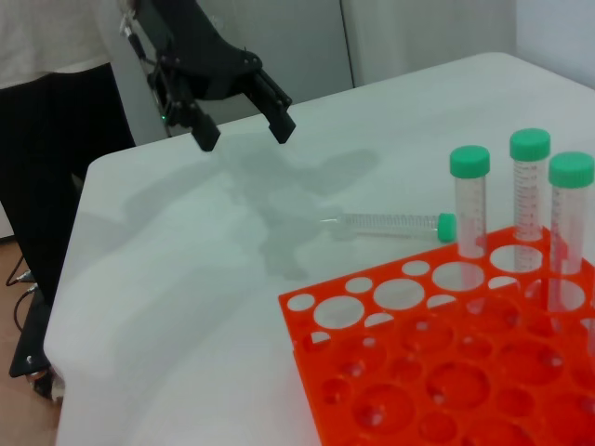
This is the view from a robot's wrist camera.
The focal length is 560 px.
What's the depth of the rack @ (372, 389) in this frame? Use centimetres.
From where the picture was taken, the rack @ (372, 389) is about 28.5cm away.
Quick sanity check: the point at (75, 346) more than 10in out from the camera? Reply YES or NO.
YES
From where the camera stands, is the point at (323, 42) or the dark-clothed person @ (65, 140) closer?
Looking at the point at (323, 42) and the dark-clothed person @ (65, 140), what sits nearer the lens is the dark-clothed person @ (65, 140).
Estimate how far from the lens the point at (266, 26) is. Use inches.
From the viewpoint of this photo, the point at (266, 26) is 78.1in away.
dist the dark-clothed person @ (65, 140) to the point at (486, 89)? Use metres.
As the crow flies, the dark-clothed person @ (65, 140) to the point at (486, 89) is 0.951m.
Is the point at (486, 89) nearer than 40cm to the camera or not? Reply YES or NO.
NO
